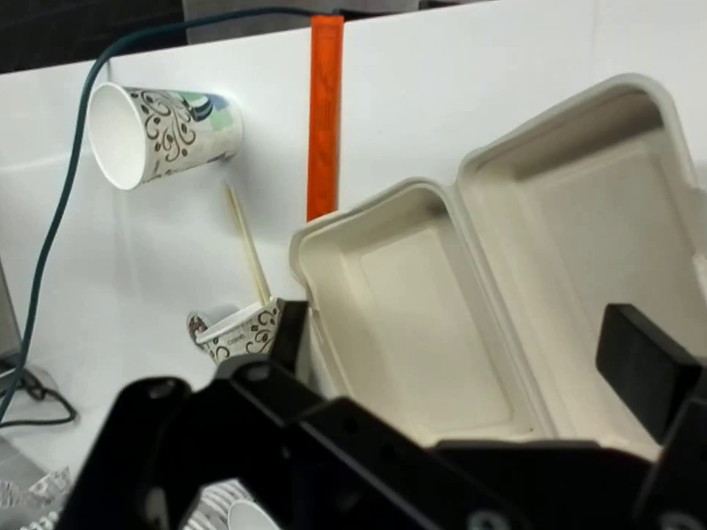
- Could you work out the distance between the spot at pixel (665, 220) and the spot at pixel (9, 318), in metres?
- Looks like 1.20m.
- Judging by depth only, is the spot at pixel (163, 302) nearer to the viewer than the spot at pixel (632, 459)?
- No.
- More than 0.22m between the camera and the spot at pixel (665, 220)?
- Yes.
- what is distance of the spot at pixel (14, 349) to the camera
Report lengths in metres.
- Approximately 1.12m.
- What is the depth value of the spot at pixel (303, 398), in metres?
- Depth: 0.10m.
